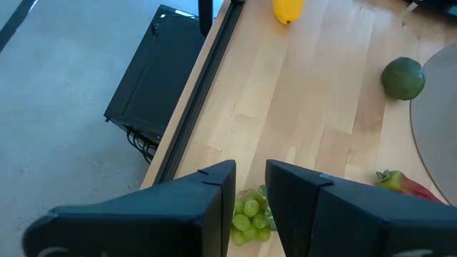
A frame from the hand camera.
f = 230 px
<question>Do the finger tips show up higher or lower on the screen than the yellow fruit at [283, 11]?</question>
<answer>In the picture, the finger tips appear lower than the yellow fruit at [283, 11].</answer>
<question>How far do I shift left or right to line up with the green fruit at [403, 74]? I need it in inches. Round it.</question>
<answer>11 in right, roughly.</answer>
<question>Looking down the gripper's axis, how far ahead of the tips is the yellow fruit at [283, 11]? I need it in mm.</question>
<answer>353 mm along the approach axis.</answer>
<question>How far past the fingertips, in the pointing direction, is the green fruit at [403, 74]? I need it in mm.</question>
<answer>Approx. 281 mm.</answer>
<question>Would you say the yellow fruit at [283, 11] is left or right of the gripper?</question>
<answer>That's right.</answer>
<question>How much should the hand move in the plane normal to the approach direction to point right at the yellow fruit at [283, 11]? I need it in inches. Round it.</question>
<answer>It's 3 in right and 4 in up.</answer>
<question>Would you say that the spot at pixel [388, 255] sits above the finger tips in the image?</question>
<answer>No.</answer>
